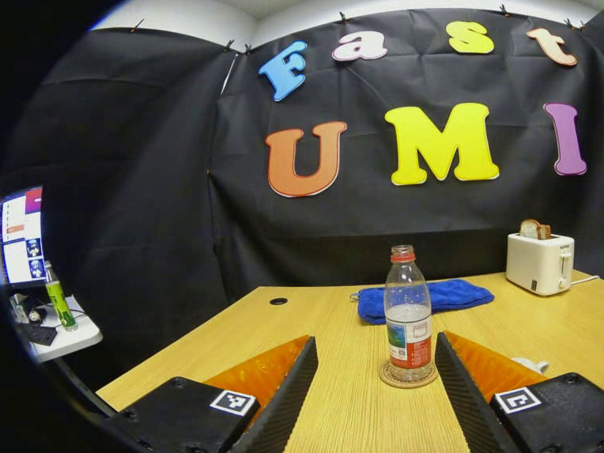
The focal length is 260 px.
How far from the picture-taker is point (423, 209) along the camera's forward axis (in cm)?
67.0

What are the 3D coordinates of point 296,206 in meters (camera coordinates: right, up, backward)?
(-0.021, 0.072, -0.811)

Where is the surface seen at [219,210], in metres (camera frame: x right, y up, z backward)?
(-0.313, 0.066, -0.903)

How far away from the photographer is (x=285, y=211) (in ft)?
2.697

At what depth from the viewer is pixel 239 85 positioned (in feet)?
3.059

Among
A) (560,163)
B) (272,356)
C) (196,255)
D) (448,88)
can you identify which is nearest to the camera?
(272,356)

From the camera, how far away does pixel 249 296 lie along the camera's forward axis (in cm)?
75.4

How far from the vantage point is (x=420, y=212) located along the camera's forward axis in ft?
2.210

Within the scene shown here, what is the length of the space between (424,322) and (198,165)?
2.986ft

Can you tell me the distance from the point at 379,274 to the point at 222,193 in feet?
2.108

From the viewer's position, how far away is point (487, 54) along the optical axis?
0.510 m

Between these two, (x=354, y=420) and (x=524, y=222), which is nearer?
(x=354, y=420)

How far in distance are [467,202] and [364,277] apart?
1.366 feet

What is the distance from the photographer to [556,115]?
0.405 m

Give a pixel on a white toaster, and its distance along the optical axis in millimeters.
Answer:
[539, 263], 383 millimeters

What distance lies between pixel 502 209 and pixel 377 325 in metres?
0.532

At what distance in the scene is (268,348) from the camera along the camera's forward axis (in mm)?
425

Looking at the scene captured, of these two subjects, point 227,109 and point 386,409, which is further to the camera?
point 227,109

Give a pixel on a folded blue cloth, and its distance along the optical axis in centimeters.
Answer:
(458, 296), 47.7 centimeters
